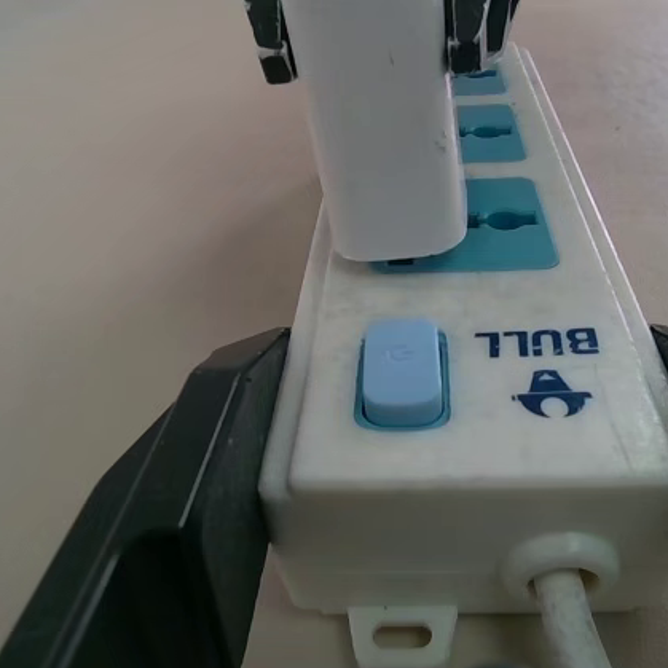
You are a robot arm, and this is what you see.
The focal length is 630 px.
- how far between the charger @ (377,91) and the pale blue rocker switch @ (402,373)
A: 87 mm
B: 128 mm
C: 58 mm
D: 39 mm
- D
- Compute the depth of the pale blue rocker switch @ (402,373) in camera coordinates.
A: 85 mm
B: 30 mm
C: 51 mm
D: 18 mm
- A
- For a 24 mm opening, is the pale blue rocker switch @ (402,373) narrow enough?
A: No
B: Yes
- B
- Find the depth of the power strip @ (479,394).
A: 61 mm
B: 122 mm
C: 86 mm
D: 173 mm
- C
